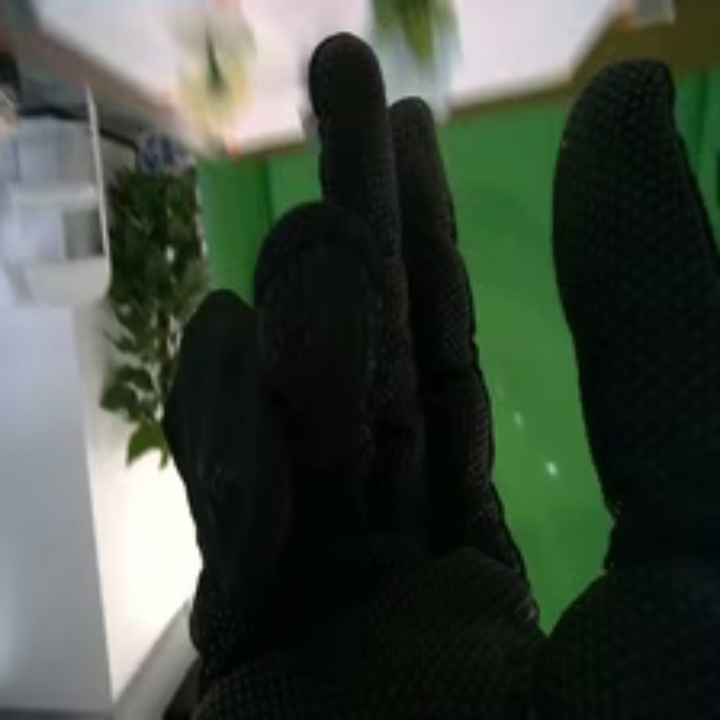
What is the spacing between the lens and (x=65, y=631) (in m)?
2.50

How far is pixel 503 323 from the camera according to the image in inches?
46.21

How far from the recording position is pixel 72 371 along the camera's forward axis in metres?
2.36

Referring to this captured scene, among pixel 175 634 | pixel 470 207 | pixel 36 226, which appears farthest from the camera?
pixel 175 634

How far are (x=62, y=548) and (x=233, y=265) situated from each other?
2.18 m

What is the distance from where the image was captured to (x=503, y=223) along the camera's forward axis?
1148mm

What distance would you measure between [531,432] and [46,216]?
283.5 centimetres

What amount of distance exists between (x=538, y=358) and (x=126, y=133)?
109.09 inches

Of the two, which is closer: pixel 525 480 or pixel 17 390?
pixel 525 480

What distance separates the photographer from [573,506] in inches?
48.30

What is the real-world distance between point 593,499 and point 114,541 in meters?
2.95

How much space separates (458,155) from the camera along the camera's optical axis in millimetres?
1140

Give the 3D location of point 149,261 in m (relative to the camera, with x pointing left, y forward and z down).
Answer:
(1.501, 2.529, -0.376)

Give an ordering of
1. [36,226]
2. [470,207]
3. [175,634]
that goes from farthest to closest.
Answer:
[175,634], [36,226], [470,207]

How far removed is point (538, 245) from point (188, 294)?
2.40 m

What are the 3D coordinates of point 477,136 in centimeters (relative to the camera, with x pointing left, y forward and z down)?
(-35.7, 113.8, -39.0)

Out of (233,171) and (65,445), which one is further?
(65,445)

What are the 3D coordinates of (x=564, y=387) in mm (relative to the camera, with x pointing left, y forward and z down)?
(-664, 1196, 56)

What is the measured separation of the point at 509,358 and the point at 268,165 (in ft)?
2.94

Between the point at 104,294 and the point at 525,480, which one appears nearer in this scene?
the point at 525,480

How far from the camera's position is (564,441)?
121.1cm

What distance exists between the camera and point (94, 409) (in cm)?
247.6

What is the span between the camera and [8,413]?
7.811 ft
